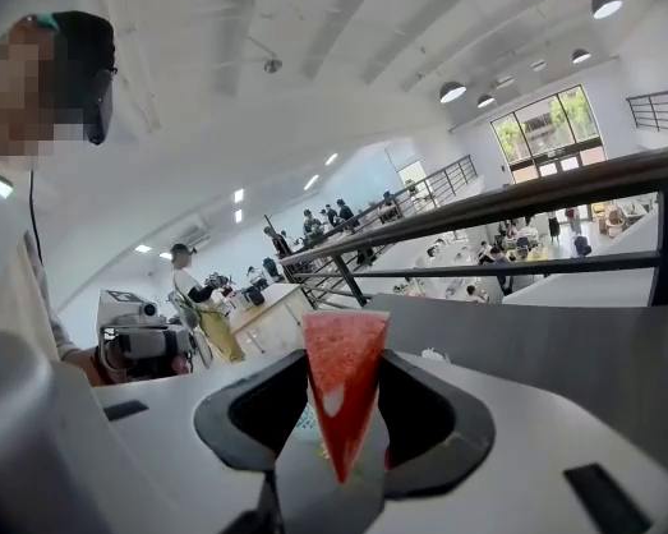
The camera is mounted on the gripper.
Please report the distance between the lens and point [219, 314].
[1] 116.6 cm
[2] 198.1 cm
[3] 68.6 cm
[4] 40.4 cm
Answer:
2
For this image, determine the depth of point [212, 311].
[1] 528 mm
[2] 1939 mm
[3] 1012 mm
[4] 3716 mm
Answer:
2
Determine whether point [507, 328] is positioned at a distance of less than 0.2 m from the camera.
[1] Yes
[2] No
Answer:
2
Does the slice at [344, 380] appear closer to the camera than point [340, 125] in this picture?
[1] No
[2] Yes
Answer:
2
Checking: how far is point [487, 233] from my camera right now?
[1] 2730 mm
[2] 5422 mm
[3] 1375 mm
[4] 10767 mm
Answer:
2
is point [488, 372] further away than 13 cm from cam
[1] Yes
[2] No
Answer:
1
